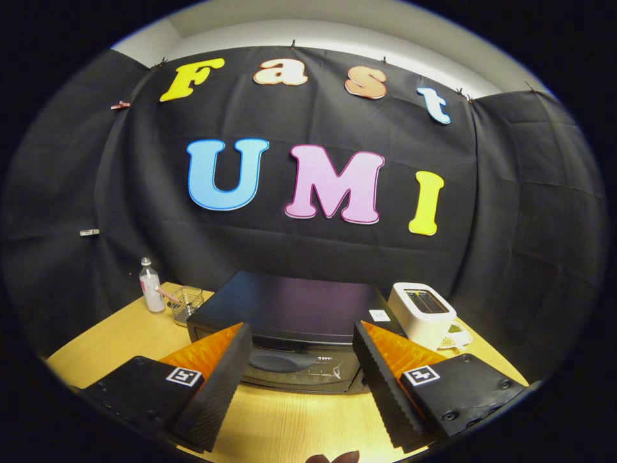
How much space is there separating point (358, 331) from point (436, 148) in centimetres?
100.8

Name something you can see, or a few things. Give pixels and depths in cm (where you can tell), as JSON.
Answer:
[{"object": "wooden table", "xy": [277, 424]}, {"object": "black toaster oven", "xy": [290, 315], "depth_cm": 28.8}, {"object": "white pop-up toaster", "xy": [422, 314], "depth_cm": 36.0}, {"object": "clear plastic bottle", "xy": [150, 285]}, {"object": "clear container", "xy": [187, 303]}]

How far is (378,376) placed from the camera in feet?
0.241

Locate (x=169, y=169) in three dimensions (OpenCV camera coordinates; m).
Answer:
(-0.541, -0.288, 0.666)

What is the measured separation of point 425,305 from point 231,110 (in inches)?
38.20

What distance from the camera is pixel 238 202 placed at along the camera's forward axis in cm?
72.5

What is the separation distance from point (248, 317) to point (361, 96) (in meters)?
0.992

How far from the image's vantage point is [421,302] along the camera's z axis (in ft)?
1.374

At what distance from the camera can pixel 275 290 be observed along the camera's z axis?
36.7 cm

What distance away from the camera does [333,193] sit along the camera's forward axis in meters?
0.755

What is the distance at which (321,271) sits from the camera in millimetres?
785

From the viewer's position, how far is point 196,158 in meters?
0.677

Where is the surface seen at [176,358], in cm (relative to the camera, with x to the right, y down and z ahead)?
(-6.8, 7.5, 7.3)

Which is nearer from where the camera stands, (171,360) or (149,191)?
(171,360)

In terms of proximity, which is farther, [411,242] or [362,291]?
[411,242]

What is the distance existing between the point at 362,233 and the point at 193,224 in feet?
2.117

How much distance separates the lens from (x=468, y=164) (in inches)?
31.61

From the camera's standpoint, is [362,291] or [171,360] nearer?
[171,360]
